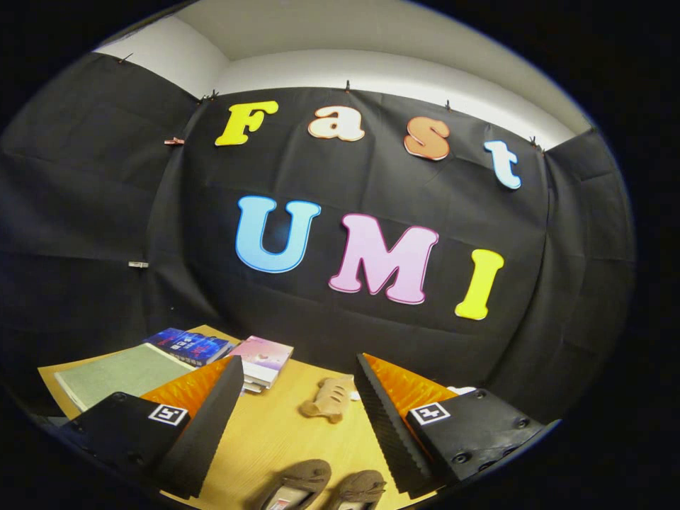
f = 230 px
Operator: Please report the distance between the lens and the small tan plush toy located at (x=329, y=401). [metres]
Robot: 0.471 m
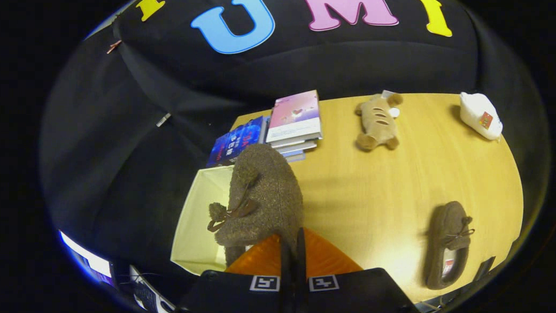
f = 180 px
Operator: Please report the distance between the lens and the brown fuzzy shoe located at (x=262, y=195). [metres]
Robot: 0.155 m
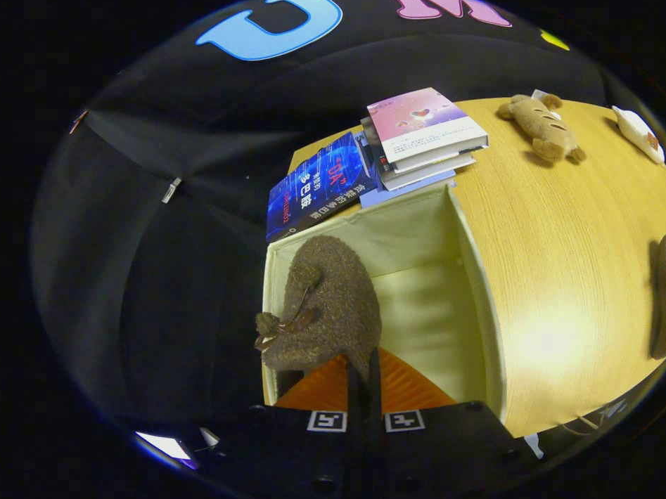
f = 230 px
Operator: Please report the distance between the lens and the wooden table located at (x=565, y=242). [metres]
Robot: 0.204 m
